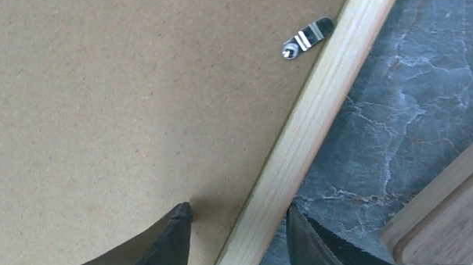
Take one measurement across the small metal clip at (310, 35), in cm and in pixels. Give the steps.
True size ≈ 2.2 cm
Edges: (283, 54), (332, 21)
Apparent size = √((332 − 283)² + (54 − 21)²) = 59 px
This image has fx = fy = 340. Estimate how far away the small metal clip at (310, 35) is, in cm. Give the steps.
Depth = focal length × true size / apparent size = 340 × 2.2 / 59 = 12.7 cm
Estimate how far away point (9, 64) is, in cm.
15.7
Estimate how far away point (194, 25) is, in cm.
14.1
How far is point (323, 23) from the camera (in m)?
0.130
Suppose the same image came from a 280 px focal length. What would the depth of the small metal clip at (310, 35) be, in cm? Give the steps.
Depth = focal length × true size / apparent size = 280 × 2.2 / 59 = 10.4 cm
